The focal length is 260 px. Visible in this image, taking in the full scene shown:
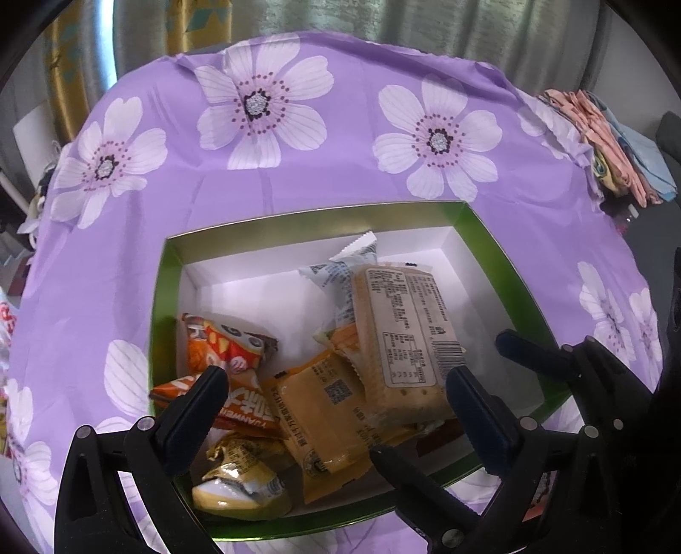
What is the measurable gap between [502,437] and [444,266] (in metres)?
0.228

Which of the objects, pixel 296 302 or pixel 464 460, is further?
pixel 296 302

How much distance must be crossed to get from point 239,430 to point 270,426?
0.062 feet

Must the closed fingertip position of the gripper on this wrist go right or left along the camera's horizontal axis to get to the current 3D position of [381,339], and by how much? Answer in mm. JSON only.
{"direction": "right", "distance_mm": 22}

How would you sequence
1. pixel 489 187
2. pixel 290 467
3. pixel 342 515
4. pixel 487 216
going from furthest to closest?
1. pixel 489 187
2. pixel 487 216
3. pixel 290 467
4. pixel 342 515

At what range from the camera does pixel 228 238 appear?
0.612 feet

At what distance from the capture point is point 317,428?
0.456ft

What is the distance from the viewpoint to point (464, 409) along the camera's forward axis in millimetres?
85

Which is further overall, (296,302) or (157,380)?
(296,302)

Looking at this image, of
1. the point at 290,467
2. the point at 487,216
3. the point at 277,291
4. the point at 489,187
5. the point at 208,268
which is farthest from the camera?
the point at 489,187

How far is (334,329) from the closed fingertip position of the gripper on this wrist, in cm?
4.3

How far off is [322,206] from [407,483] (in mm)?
291

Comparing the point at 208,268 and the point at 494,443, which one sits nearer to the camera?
the point at 494,443

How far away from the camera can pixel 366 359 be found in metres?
0.132

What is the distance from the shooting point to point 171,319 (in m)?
0.158

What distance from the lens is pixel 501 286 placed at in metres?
0.200

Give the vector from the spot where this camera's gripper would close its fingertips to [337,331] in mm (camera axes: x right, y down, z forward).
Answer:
(0, -9, 37)

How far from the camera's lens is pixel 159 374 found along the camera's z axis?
122 millimetres

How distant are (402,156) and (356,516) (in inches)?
17.07

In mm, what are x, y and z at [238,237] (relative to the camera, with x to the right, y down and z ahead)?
(-77, -41, 188)

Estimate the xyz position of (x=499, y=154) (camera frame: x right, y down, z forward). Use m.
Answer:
(0.289, -0.245, 0.357)

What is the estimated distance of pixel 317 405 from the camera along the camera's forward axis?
14.8cm

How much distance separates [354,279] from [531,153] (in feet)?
1.516

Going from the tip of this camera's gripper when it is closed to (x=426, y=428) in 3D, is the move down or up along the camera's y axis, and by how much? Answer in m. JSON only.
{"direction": "down", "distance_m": 0.051}

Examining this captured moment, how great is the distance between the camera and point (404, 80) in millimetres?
307

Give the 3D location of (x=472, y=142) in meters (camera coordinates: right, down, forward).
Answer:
(0.233, -0.259, 0.359)

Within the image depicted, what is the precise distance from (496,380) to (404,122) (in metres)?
0.382
